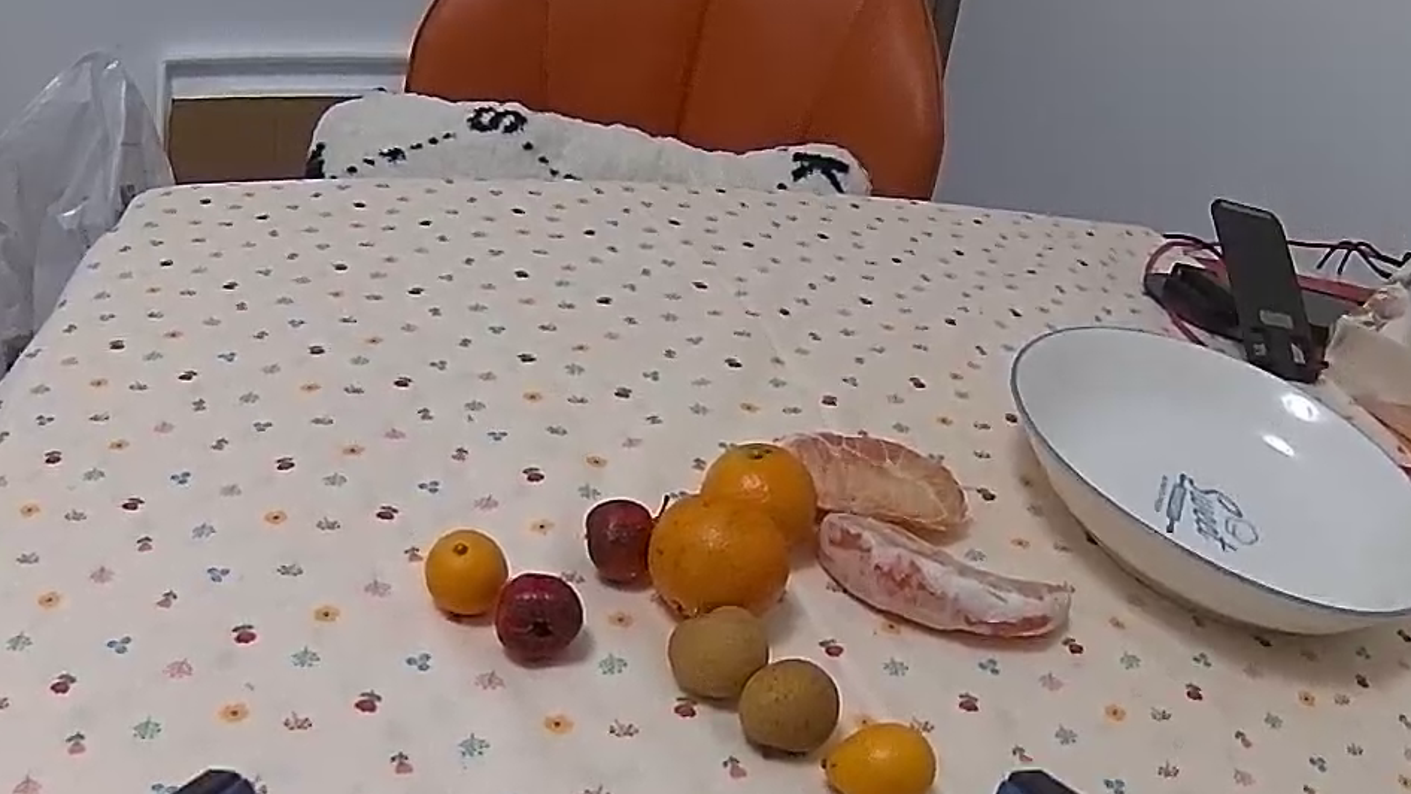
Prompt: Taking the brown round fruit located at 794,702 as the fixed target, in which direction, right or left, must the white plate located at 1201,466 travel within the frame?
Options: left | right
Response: left

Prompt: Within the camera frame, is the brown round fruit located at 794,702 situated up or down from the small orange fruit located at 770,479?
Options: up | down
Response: down

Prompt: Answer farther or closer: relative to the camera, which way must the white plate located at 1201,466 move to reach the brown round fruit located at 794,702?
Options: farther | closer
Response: closer

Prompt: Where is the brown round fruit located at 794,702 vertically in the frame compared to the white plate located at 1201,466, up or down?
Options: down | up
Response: down

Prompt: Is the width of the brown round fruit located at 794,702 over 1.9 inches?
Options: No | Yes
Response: No

